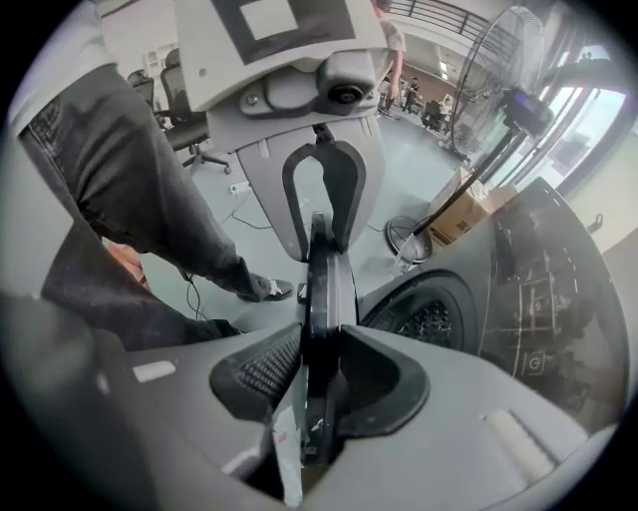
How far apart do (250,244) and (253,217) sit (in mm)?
207

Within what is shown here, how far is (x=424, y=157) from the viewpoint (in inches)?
73.60

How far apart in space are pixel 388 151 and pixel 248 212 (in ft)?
6.27

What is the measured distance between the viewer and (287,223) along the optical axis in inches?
4.07

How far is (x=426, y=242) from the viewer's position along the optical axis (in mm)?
1041

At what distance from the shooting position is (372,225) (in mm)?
1074

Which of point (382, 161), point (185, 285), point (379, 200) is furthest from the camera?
point (379, 200)

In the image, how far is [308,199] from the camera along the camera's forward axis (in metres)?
1.09

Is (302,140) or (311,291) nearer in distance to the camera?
(302,140)

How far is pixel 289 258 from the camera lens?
880mm

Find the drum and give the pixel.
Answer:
(428,320)

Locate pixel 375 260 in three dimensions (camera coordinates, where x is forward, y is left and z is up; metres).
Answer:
(0.949, -0.351, -0.066)

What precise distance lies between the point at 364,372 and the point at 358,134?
148 mm

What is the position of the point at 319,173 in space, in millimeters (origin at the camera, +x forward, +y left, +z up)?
(1248, 18, 690)

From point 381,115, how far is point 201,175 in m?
3.63

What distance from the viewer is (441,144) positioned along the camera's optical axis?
2.37 meters

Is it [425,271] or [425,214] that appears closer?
[425,271]

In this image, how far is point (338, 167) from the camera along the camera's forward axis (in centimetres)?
12.0
